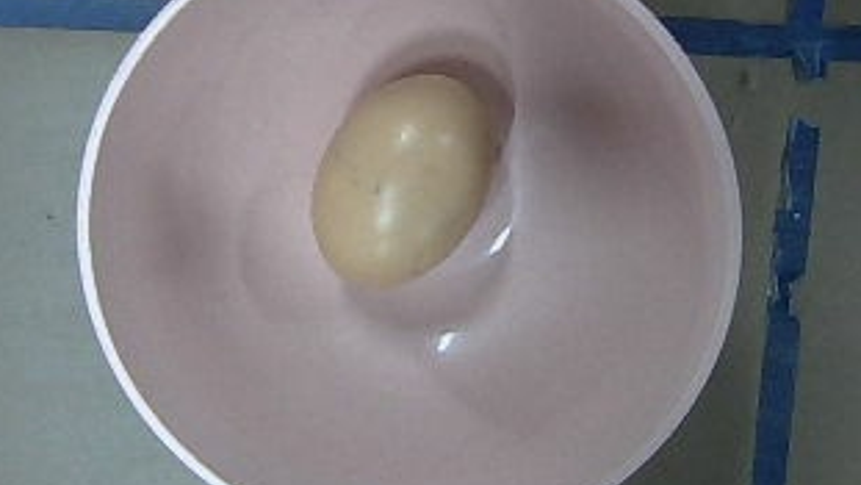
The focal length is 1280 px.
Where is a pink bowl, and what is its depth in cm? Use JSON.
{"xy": [447, 411], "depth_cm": 33.4}
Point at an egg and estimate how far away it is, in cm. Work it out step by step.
Position in the image: (402, 175)
Edge pixels: (352, 282), (453, 79)
Size in pixels = sqrt((453 - 352)^2 + (282 - 79)^2) = 227 px
Physical size ≈ 5.8 cm
Depth = focal length * physical size / size in pixels = 1280 * 5.8 / 227 = 32.7 cm
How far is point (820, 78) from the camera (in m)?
0.35
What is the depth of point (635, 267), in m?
0.32
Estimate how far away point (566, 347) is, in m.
0.33
